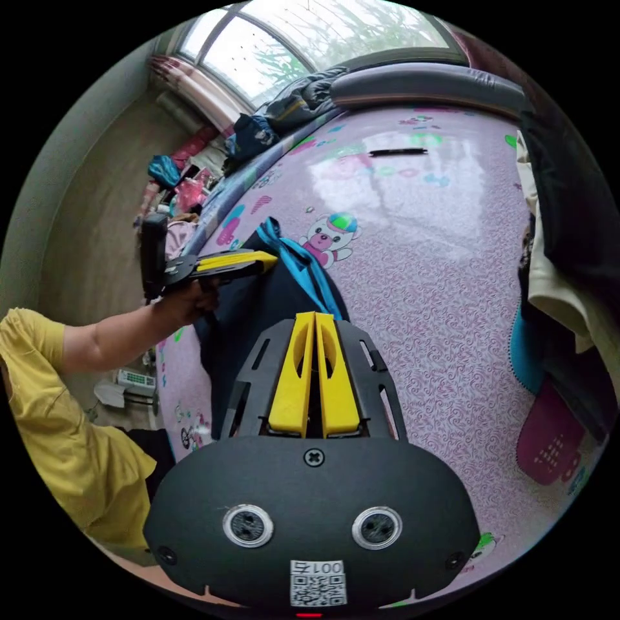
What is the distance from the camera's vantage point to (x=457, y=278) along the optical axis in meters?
0.242

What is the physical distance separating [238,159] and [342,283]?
6.234 feet

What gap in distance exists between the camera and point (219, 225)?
1.024m

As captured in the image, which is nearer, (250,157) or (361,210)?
(361,210)

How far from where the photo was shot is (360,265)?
0.355m

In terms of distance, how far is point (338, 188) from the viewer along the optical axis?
0.489 metres

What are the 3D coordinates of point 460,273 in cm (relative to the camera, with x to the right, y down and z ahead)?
(25.4, -7.3, 24.1)

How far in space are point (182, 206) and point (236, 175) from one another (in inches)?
43.23

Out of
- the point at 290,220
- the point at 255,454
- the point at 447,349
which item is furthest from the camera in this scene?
the point at 290,220

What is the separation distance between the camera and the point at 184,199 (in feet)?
5.442

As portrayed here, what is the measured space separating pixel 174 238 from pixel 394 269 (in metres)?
1.712

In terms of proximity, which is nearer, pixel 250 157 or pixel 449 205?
pixel 449 205

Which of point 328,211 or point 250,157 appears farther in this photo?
point 250,157

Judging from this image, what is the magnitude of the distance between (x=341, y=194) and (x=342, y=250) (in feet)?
0.753

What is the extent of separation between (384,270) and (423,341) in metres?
0.152

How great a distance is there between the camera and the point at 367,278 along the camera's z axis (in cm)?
33.6

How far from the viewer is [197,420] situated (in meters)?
0.474

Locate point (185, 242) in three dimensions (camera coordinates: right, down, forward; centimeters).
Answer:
(-97.0, -57.4, 114.3)

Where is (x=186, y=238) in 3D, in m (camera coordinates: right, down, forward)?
(-0.960, -0.606, 1.146)

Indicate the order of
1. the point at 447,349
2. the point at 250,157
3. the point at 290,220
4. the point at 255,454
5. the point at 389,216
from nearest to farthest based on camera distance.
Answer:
1. the point at 255,454
2. the point at 447,349
3. the point at 389,216
4. the point at 290,220
5. the point at 250,157

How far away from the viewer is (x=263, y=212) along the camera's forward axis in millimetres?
698

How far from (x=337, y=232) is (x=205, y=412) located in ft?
2.099

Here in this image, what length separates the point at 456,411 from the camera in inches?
7.31
